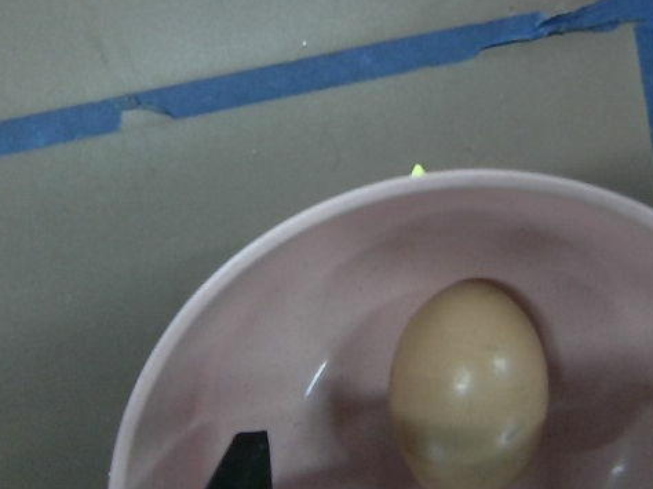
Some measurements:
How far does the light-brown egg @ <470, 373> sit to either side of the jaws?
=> Right: 0.3 centimeters.
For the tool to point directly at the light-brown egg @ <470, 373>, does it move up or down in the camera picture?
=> Up.
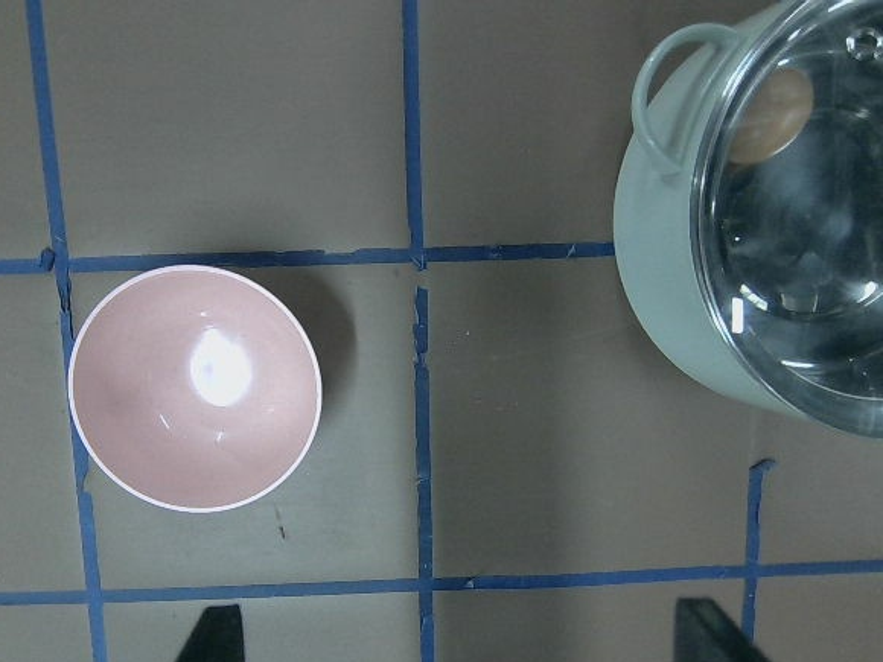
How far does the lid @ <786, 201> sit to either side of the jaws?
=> Right: 22.3 centimeters.
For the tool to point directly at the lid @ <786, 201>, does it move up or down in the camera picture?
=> Up.
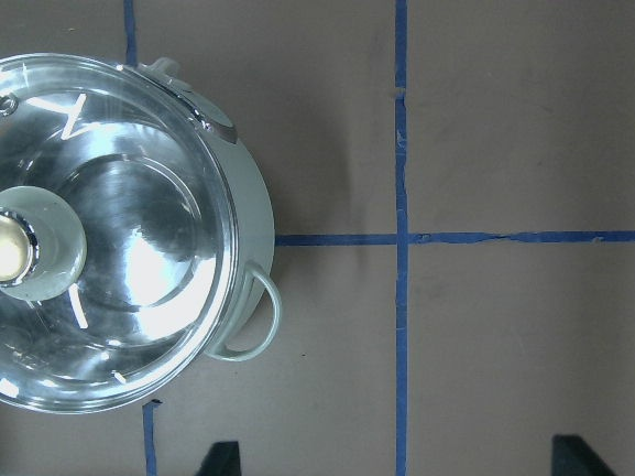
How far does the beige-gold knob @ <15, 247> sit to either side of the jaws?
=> Left: 20.0 centimeters.
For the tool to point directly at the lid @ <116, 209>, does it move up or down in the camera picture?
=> Up.
